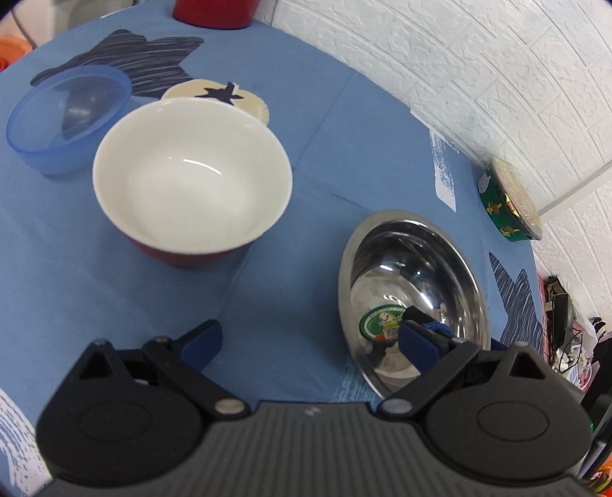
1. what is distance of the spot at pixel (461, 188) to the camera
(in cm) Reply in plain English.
The estimated depth of the spot at pixel (461, 188) from the camera is 38.3 cm.
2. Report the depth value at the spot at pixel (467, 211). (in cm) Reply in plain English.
From the viewpoint of this photo, the spot at pixel (467, 211) is 36.2 cm away.
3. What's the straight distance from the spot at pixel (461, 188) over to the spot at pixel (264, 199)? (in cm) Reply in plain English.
The estimated distance from the spot at pixel (264, 199) to the spot at pixel (461, 188) is 34.3 cm.
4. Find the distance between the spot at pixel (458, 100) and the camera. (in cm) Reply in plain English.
The range from the camera to the spot at pixel (458, 100) is 39.6 cm.
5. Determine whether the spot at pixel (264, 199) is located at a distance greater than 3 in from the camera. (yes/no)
yes
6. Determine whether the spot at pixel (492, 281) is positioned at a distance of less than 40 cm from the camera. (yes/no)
yes
